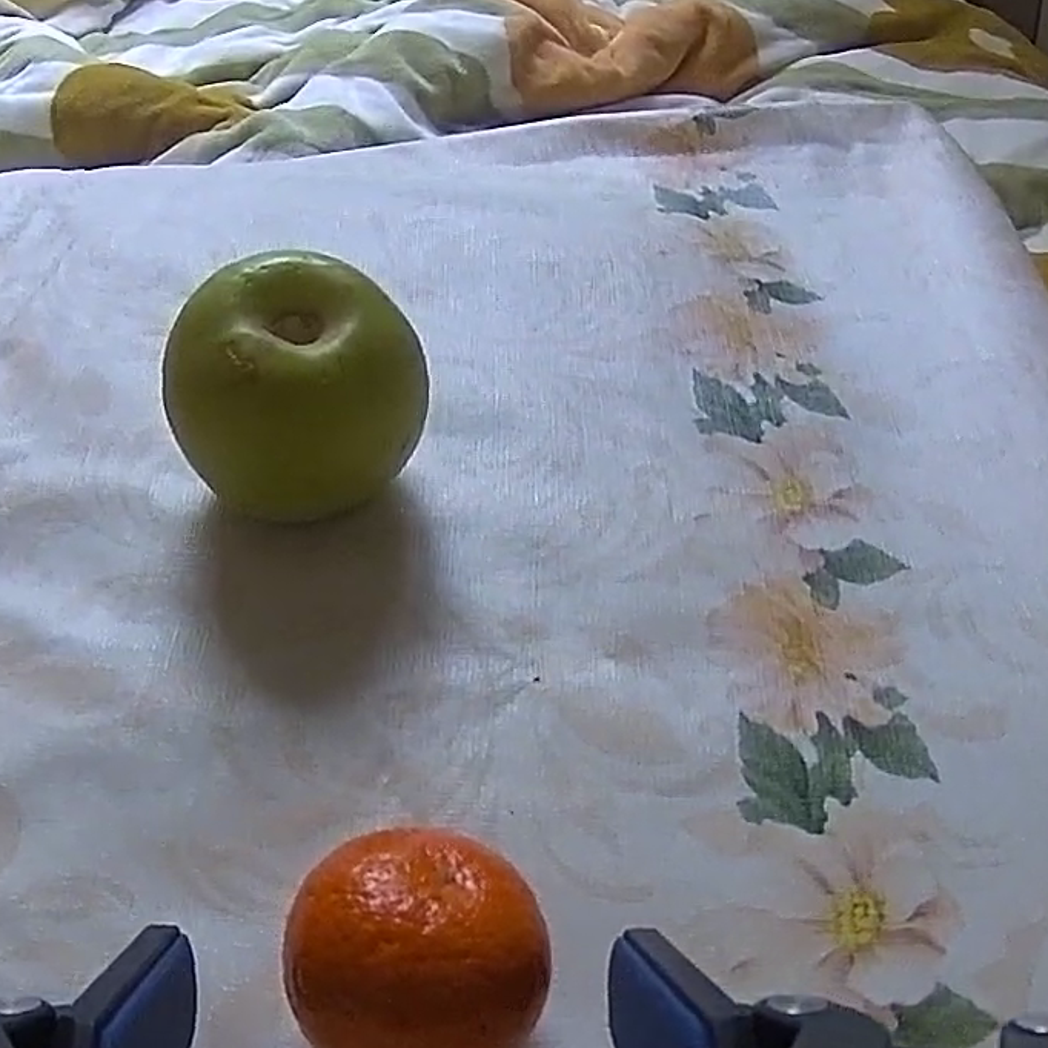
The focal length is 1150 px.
If the camera pans steadily, which direction, right or left, makes the green apple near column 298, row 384 drop out of view soonest? -> Right
If this image were split down the middle into two tiles, which tile would hold the green apple, right or left? -> Left
